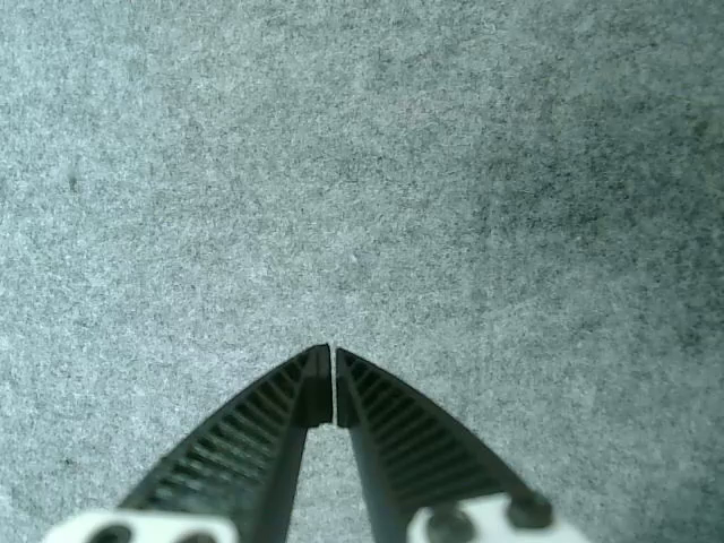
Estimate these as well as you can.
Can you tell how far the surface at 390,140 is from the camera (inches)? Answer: 9.3 inches
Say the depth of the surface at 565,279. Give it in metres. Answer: 0.222 metres
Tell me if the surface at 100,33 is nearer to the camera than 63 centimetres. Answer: Yes
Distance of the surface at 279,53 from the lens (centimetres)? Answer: 24.8 centimetres
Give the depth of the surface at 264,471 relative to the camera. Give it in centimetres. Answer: 8.8 centimetres
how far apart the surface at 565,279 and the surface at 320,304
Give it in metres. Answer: 0.112 metres
